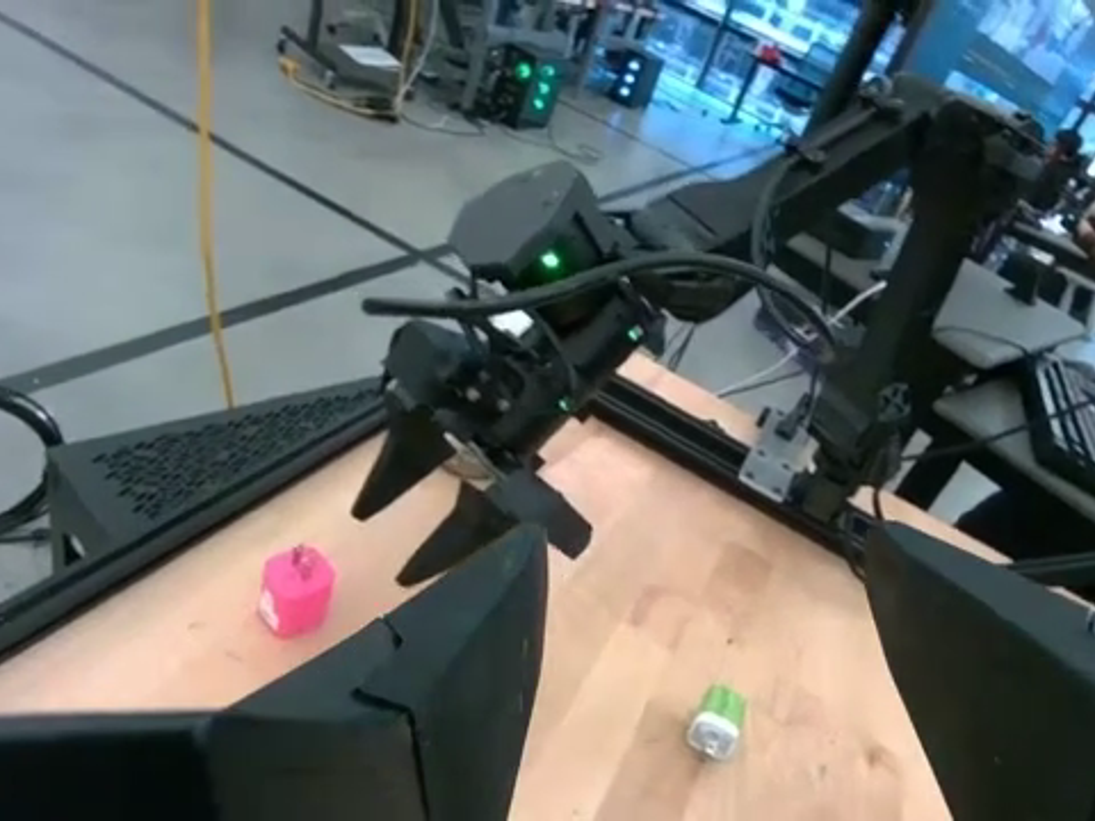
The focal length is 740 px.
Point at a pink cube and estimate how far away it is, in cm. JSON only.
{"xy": [293, 587], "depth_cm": 42.4}
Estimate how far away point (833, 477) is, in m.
0.721
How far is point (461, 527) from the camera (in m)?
0.407
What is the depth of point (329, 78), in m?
3.993
